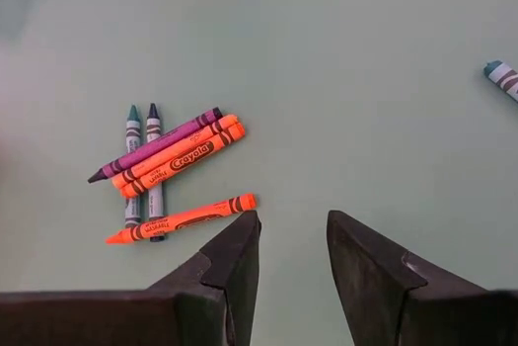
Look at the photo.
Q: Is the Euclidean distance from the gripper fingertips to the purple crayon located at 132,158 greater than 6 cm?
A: yes
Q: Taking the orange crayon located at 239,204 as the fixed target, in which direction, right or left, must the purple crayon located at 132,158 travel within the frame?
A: right
